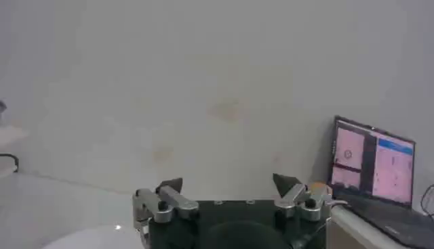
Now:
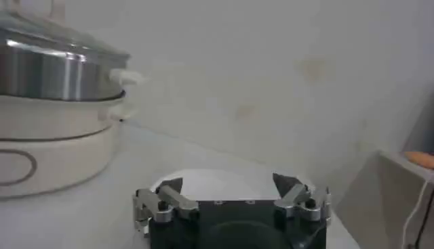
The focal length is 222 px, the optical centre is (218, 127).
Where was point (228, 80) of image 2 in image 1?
[142, 123]
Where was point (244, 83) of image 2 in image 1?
[159, 126]
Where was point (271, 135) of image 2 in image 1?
[191, 176]
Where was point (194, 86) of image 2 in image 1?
[107, 129]
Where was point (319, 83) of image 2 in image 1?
[232, 124]
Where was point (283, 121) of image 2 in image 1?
[201, 161]
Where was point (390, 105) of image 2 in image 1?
[296, 142]
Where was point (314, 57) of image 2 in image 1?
[225, 100]
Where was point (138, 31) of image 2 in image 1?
[40, 72]
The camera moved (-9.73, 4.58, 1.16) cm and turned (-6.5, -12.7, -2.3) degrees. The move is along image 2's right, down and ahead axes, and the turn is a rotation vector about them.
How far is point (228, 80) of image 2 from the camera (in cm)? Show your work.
Same point in image 1: (142, 123)
Lens distortion: small
With the camera's turn undone = (142, 123) rotated by (6.5, 12.7, 2.3) degrees = (194, 96)
Disparity in x = 194 - 228 = -34 px
Pixels from centre = 194 - 218 = -24 px
Depth = (focal length · move right - pixels from centre · move ahead) / disparity = (222 · (-9.73) - (-24) · 1.16) / (-34) = (-2160.06 - (-27.84)) / (-34) = -2132.22 / (-34) = 62.7 cm
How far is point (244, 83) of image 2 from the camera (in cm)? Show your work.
Same point in image 1: (159, 126)
Lens distortion: small
With the camera's turn undone = (159, 126) rotated by (6.5, 12.7, 2.3) degrees = (210, 100)
Disparity in x = 210 - 244 = -34 px
Pixels from centre = 210 - 218 = -8 px
Depth = (focal length · move right - pixels from centre · move ahead) / disparity = (222 · (-9.73) - (-8) · 1.16) / (-34) = (-2160.06 - (-9.28)) / (-34) = -2150.78 / (-34) = 63.3 cm
